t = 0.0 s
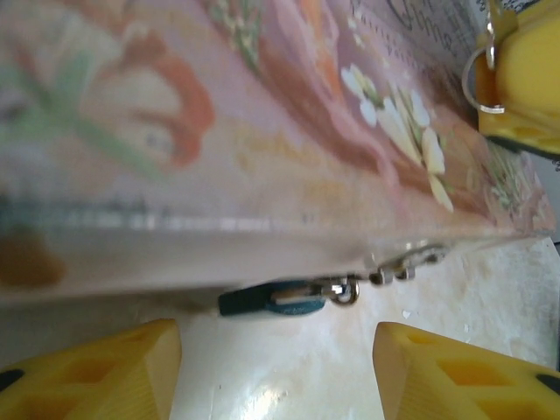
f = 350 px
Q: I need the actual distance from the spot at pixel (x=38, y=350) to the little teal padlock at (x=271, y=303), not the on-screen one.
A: 62 millimeters
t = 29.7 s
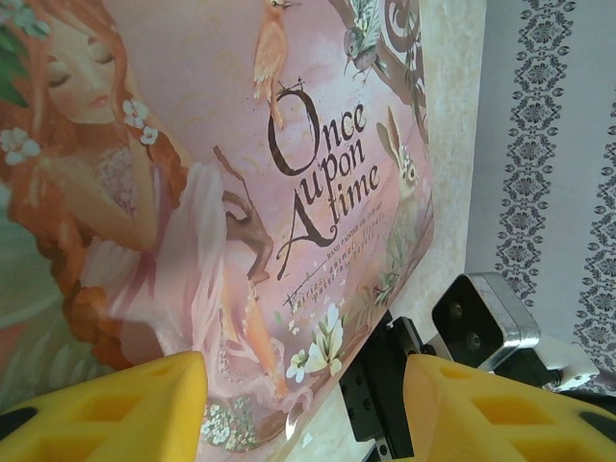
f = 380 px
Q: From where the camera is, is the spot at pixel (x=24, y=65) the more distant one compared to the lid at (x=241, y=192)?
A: no
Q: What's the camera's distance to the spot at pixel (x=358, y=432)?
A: 240 millimeters
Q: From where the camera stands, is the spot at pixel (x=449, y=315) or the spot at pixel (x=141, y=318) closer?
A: the spot at pixel (x=141, y=318)
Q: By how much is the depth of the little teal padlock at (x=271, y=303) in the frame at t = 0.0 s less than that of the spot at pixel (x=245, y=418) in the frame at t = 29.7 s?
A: 24 millimeters
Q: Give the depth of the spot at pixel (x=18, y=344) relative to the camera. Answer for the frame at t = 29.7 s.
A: 68 millimeters
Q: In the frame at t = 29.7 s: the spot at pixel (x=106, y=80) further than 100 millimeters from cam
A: no
